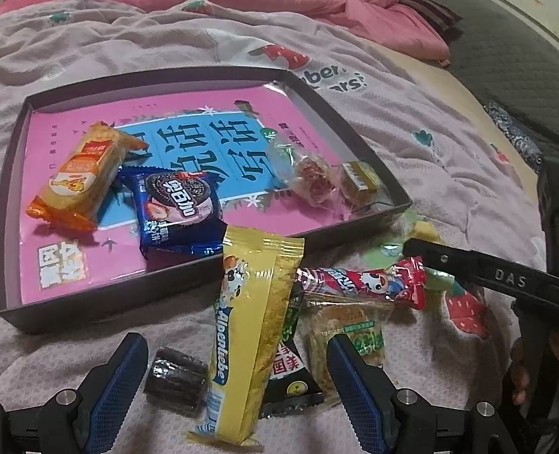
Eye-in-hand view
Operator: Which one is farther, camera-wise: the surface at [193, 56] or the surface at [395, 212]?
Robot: the surface at [193, 56]
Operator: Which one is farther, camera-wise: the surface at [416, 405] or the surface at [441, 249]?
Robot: the surface at [441, 249]
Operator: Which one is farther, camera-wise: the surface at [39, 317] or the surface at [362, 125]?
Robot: the surface at [362, 125]
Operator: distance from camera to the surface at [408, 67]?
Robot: about 77.0 cm
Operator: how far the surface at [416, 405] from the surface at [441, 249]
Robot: about 14.9 cm
